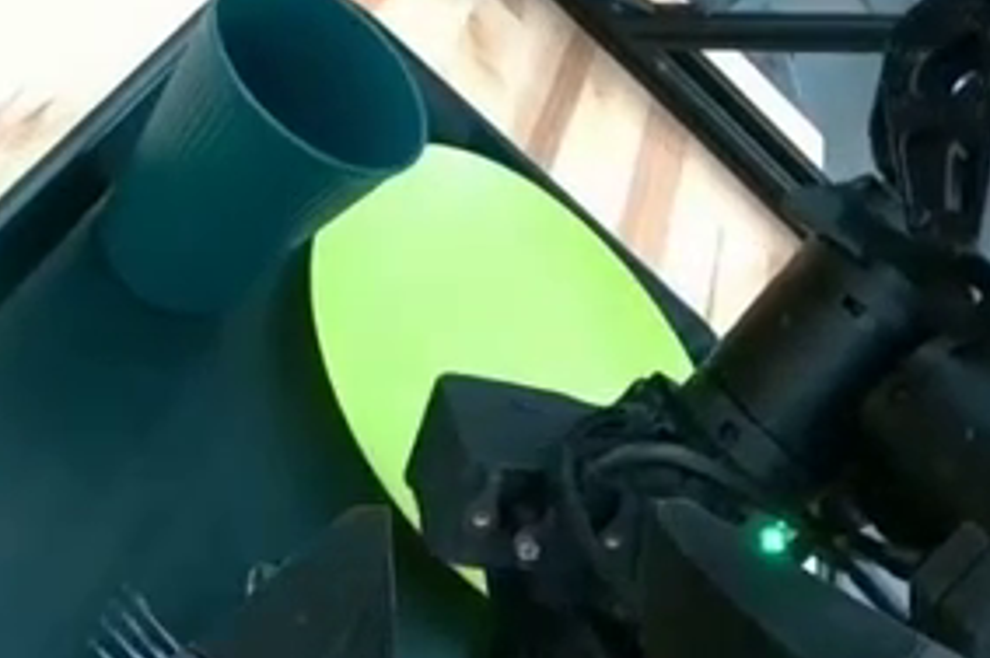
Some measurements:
gripper opening for the teal cup ... 6.7 cm
viewer distance to the teal cup ... 38.9 cm
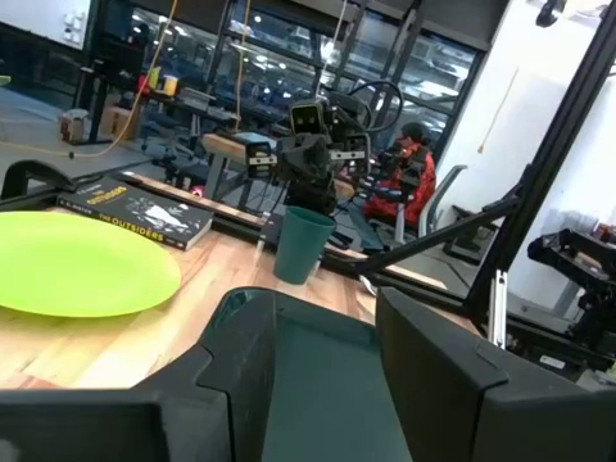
viewer distance to the teal cup ... 62.0 cm
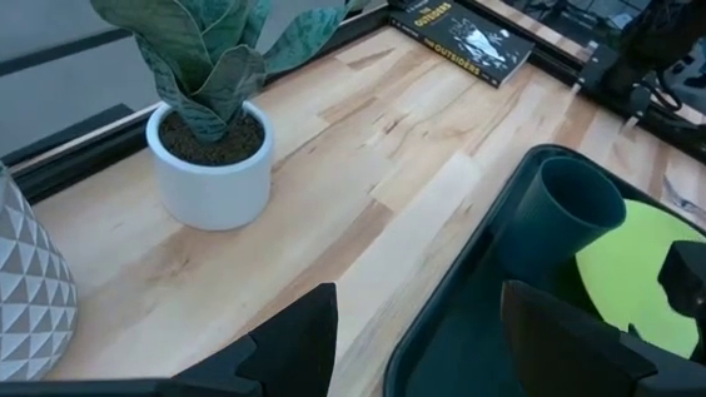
viewer distance to the cup ... 37.9 cm
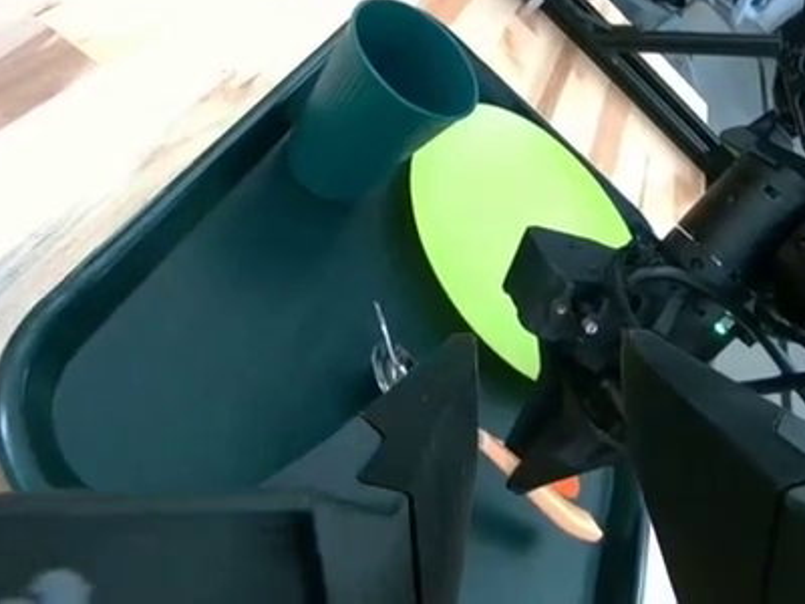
viewer distance to the teal cup ... 31.8 cm
